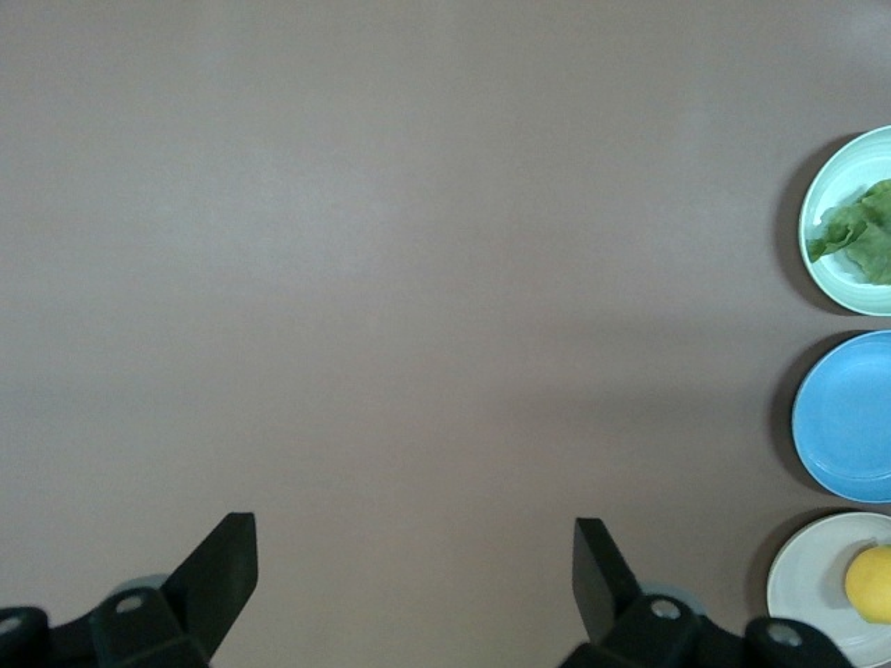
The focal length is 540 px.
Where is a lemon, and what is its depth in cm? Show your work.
Pixel: (869, 582)
Edges: (867, 549), (867, 619)
Apparent span = 619 - 549 = 70 px
True span ≈ 7.5 cm
Distance = focal length * true span / apparent span = 540 * 7.5 / 70 = 57.9 cm
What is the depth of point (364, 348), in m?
0.61
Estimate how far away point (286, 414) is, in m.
0.62
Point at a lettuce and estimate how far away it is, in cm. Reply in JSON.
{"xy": [863, 238], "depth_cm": 56.1}
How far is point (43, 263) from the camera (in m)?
0.60
